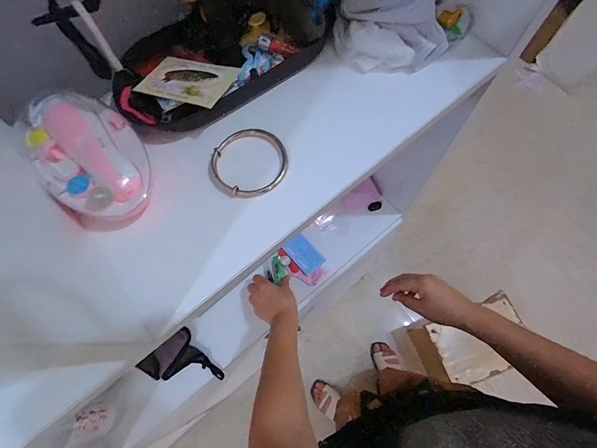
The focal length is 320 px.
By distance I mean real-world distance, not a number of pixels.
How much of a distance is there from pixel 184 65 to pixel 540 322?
192.5 centimetres

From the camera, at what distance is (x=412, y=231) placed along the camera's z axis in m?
1.60

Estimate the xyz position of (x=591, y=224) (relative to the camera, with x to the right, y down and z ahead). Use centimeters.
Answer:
(116.7, 0.3, 127.4)

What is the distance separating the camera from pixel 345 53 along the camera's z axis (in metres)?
0.32

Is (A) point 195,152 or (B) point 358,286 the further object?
(B) point 358,286

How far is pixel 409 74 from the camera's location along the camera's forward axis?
1.030 ft

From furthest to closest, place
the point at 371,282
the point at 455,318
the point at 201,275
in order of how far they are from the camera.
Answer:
the point at 371,282
the point at 455,318
the point at 201,275

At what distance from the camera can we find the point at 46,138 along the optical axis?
0.27m

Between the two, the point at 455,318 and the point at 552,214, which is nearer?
the point at 455,318

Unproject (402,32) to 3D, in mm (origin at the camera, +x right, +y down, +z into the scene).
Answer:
(97, -180, 300)

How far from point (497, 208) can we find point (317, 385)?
1134 millimetres

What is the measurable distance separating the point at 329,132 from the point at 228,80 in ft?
0.37

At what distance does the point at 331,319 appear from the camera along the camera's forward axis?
140.3 centimetres

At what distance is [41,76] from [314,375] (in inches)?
52.39

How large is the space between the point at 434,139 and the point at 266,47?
43.0 centimetres

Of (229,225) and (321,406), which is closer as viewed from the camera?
(229,225)

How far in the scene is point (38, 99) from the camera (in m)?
0.28

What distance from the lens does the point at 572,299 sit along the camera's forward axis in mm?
1452

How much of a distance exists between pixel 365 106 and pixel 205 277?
22.9 centimetres

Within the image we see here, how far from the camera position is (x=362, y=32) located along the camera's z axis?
30.9 centimetres

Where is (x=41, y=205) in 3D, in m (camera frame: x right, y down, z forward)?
(-0.188, -0.013, 0.233)

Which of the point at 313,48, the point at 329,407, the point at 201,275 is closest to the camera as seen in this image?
the point at 201,275

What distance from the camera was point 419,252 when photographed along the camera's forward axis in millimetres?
1643
